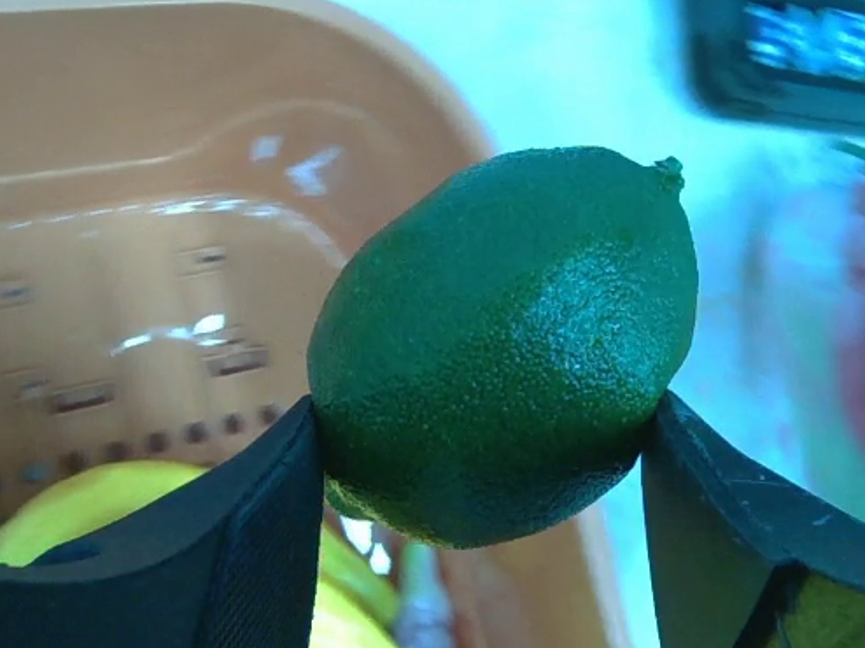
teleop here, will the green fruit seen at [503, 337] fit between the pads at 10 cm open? Yes.
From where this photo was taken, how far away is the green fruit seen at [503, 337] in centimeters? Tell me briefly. From the viewpoint of this photo, the green fruit seen at [503, 337] is 11.5 cm away.
